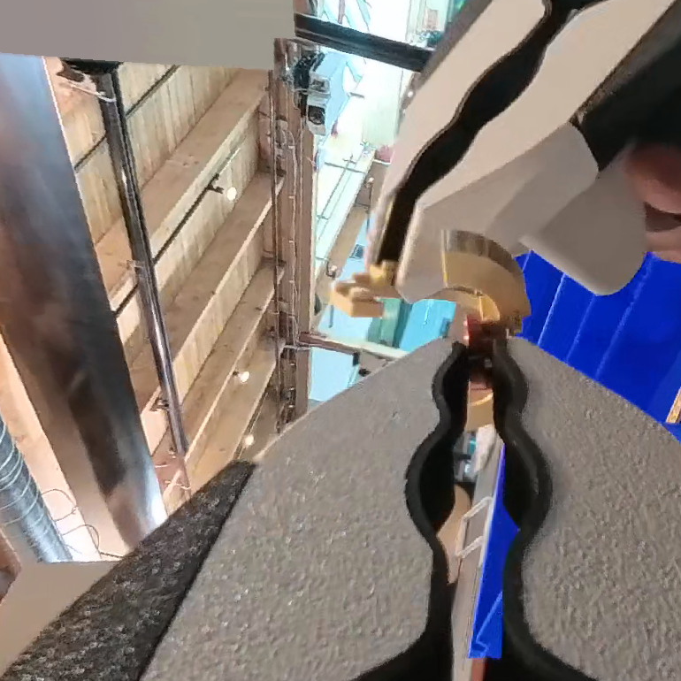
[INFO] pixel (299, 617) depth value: 7.3 cm
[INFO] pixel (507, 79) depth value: 18.7 cm
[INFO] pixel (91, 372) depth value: 347.9 cm
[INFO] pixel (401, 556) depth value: 7.9 cm
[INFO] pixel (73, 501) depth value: 423.1 cm
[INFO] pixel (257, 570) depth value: 8.0 cm
